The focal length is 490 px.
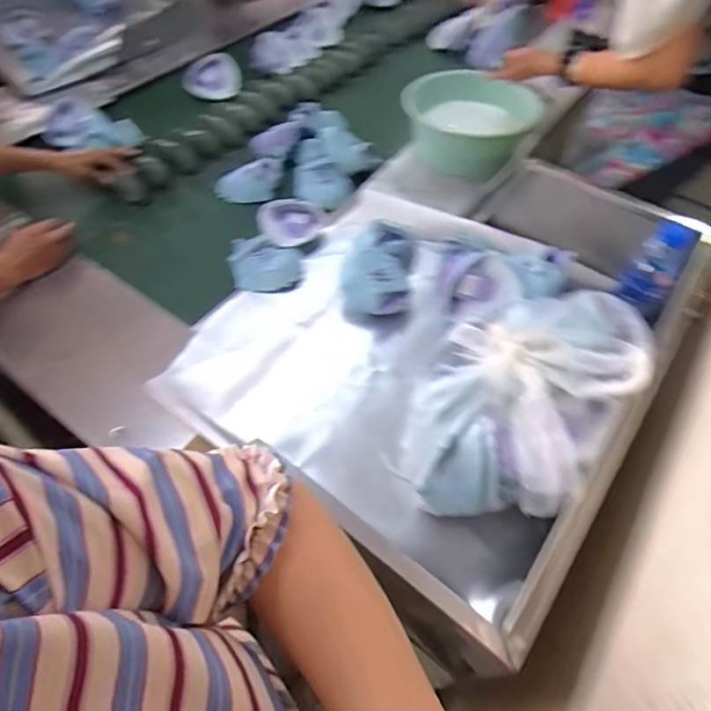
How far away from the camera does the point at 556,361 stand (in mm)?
614

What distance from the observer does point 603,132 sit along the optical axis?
3.748 feet

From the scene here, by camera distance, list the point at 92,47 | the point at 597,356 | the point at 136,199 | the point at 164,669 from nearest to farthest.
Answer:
1. the point at 164,669
2. the point at 597,356
3. the point at 136,199
4. the point at 92,47

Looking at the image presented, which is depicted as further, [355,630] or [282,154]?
[282,154]

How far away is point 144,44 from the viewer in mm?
1496

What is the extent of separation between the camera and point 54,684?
0.175 metres

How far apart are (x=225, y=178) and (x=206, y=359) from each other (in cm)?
51.5

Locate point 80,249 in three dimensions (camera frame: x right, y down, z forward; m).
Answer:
(-0.548, -0.211, 0.980)

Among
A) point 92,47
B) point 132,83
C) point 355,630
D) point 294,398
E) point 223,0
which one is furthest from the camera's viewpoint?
point 223,0

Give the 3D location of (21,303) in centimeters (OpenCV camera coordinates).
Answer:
(-63.0, -9.9, 92.9)

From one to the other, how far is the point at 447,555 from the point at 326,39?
158.4 centimetres

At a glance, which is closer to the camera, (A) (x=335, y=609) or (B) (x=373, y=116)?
(A) (x=335, y=609)

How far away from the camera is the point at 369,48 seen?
144.6 cm

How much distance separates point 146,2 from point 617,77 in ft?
7.358

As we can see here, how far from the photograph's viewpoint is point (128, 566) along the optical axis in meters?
0.229

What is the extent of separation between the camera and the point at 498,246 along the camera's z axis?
943 millimetres

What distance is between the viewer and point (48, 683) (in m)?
0.174

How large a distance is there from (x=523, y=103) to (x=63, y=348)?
1.116 meters

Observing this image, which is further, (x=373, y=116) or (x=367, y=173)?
(x=373, y=116)

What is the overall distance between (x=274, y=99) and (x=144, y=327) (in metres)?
0.781

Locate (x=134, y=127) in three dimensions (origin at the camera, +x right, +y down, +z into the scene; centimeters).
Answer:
(-59.5, -61.4, 132.3)

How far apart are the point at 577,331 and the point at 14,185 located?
1.269 m

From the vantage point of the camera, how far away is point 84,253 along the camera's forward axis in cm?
99.8
